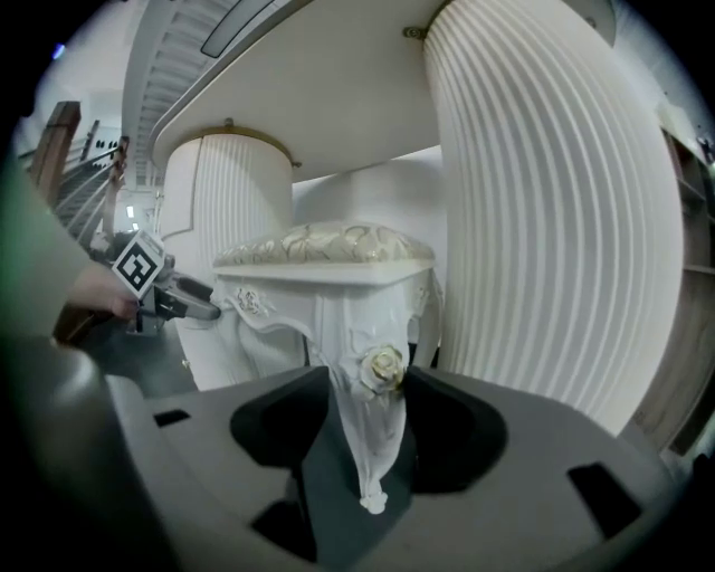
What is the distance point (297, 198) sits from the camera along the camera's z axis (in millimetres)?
713

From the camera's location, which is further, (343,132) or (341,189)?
(341,189)

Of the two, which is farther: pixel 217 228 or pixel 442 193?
pixel 442 193

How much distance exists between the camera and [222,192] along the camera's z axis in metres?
0.286

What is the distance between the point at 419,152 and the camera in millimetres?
457

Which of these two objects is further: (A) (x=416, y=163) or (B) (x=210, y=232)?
(A) (x=416, y=163)

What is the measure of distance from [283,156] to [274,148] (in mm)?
41

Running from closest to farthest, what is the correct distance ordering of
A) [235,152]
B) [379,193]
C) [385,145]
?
[235,152]
[385,145]
[379,193]

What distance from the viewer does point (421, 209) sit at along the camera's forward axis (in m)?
0.505

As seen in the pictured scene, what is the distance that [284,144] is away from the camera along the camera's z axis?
1.214 feet

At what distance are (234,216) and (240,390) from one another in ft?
1.353

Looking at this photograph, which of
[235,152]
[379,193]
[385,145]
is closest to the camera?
[235,152]

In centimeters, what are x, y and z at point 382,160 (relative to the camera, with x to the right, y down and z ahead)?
(6.9, -42.4, 49.7)

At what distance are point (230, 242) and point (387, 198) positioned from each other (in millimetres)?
496

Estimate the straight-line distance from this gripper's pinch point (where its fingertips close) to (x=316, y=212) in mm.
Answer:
715

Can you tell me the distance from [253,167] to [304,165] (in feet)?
0.741

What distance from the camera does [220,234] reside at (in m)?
0.303

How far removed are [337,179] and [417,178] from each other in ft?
1.034

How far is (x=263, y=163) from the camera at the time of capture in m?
0.338

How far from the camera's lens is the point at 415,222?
1.731ft

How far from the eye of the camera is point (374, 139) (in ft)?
1.253

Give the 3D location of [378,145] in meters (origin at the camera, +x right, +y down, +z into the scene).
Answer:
(0.047, -0.412, 0.415)

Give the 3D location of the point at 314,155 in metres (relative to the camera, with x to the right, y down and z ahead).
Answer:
(-0.152, -0.409, 0.448)

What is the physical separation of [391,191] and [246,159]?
1.468ft

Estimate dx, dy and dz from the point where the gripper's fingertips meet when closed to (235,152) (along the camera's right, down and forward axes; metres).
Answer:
(-0.291, -0.363, 0.171)

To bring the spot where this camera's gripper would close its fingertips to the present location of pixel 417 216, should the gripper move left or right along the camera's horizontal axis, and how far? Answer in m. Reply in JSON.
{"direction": "right", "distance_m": 0.188}
